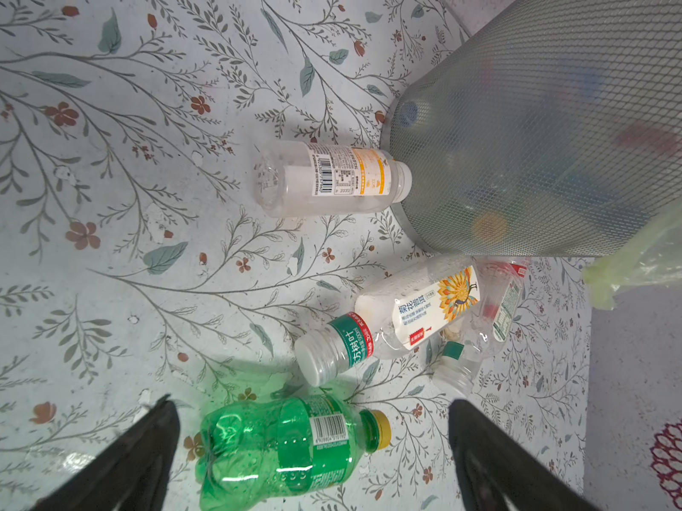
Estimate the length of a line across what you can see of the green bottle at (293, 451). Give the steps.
Actual span: about 15.8 cm
Opposite edges: (198, 461), (389, 441)
Span in the image = sqrt((389 - 198)^2 + (461 - 441)^2) = 192 px
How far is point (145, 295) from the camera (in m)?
0.206
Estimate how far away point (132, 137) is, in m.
0.209
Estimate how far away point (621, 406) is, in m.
0.584
